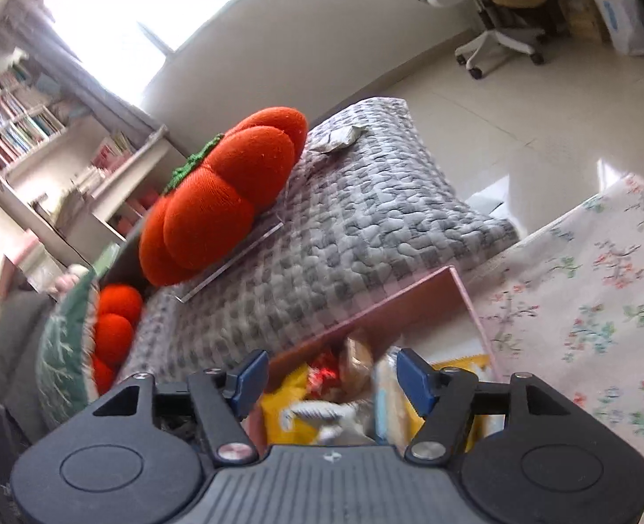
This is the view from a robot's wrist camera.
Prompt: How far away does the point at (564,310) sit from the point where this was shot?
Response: About 21.6 cm

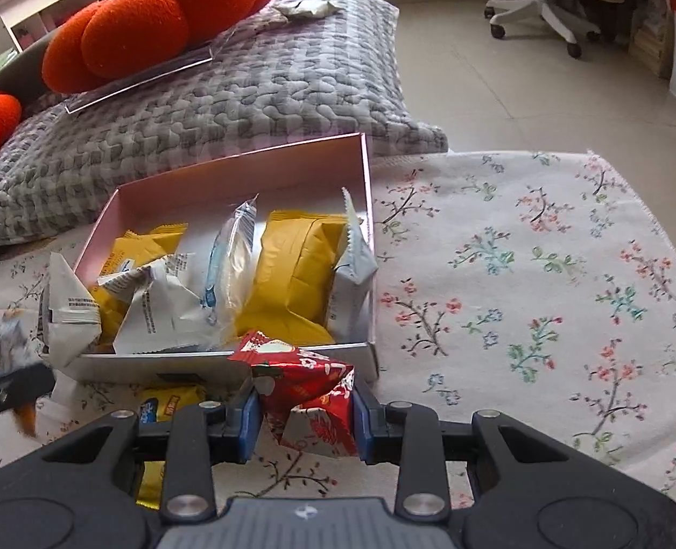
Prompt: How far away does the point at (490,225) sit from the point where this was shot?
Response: About 29.8 cm

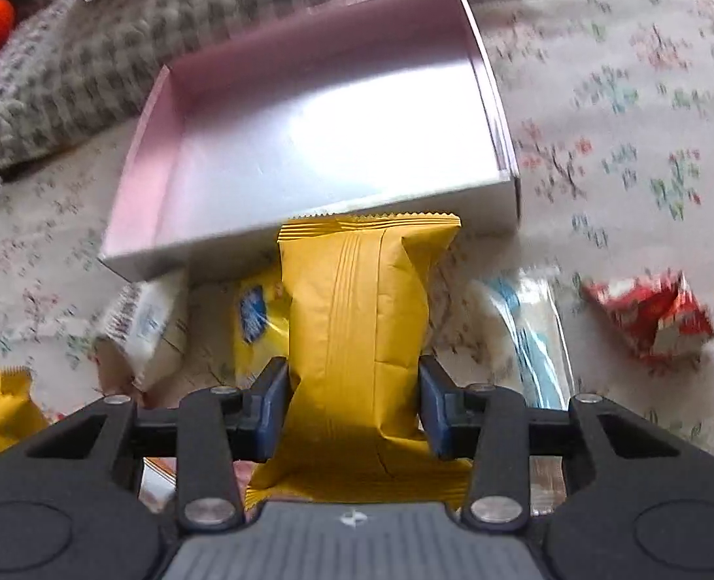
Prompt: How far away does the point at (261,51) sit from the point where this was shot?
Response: About 35.2 cm

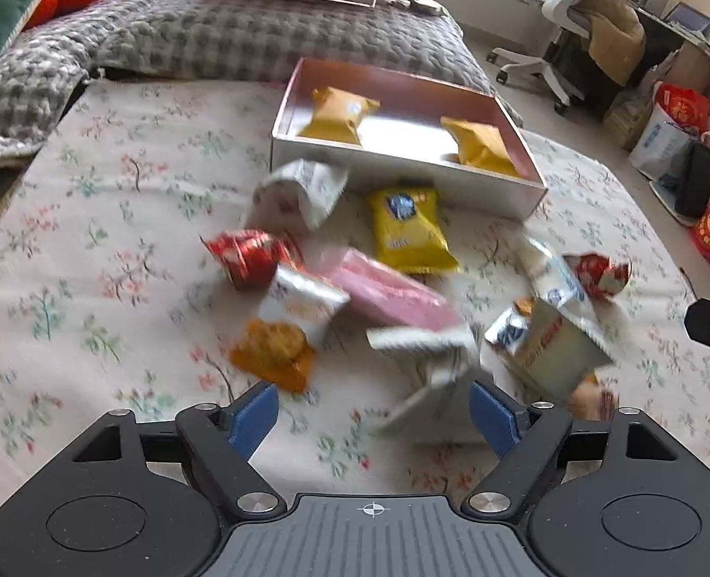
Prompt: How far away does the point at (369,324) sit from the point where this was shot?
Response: About 26.3 cm

